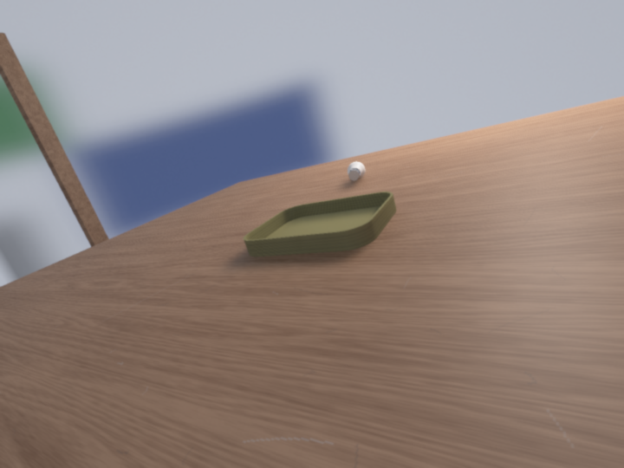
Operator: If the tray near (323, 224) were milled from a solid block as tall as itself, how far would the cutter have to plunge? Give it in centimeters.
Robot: 1.5
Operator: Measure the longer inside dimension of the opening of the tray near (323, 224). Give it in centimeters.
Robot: 13.0
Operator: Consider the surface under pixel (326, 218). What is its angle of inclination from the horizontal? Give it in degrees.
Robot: 0
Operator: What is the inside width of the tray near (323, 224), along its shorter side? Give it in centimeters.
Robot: 9.9
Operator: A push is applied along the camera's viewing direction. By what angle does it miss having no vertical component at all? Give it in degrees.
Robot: 17
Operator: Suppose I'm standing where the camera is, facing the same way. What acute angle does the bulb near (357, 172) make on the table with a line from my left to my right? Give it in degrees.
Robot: 77
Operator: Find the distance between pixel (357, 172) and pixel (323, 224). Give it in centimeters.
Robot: 17.3
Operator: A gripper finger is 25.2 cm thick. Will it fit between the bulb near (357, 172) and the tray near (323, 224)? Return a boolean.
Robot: false
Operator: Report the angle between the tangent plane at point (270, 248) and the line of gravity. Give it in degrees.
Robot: 0
